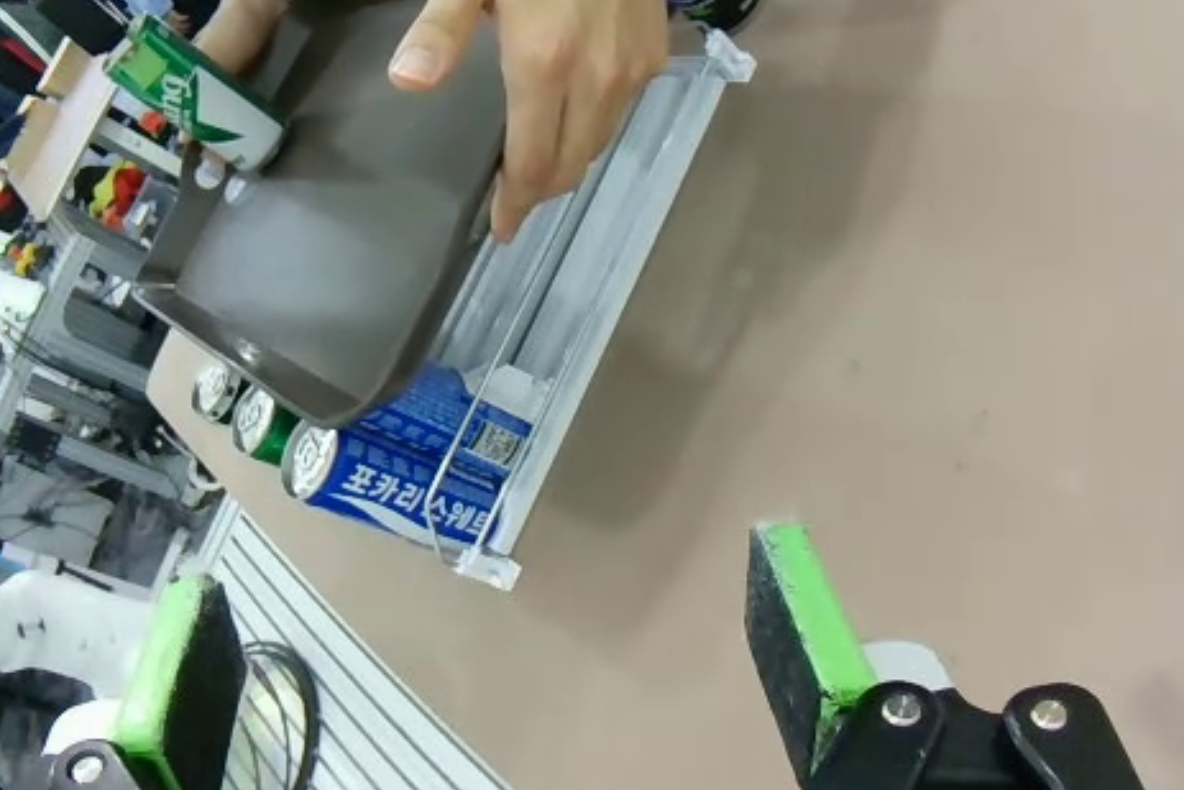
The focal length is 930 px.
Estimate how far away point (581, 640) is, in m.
0.50
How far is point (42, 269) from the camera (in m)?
2.51
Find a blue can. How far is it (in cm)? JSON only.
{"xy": [423, 423], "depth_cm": 51.7}
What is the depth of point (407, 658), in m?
0.59
